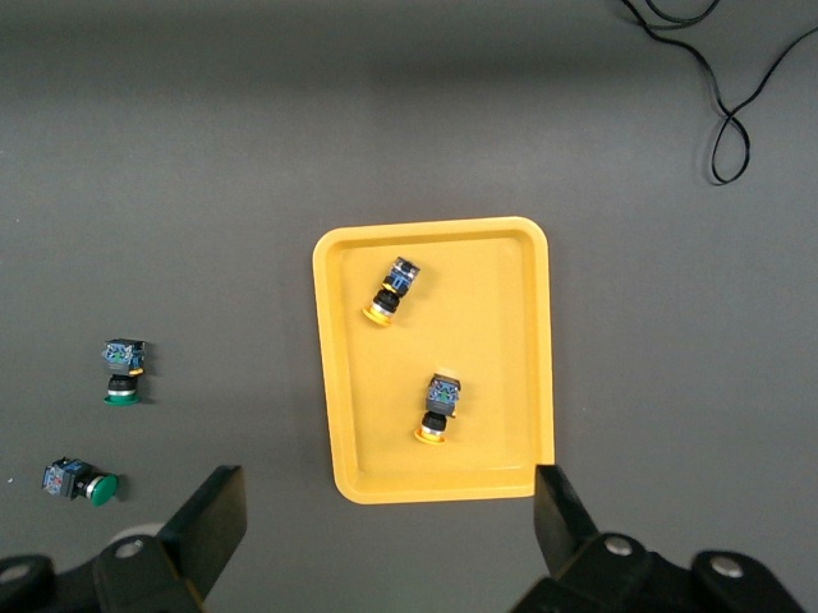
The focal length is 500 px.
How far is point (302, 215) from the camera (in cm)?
58.8
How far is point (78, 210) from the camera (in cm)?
59.9
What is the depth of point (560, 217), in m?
0.577
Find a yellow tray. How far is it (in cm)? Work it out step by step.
Pixel: (473, 318)
Opposite edges: (427, 222), (445, 500)
Apparent size = √((445 − 427)² + (500 − 222)²) = 279 px
Actual size ≈ 33.5 cm
Distance = focal length × actual size ÷ apparent size = 500 × 33.5 ÷ 279 = 60.0 cm
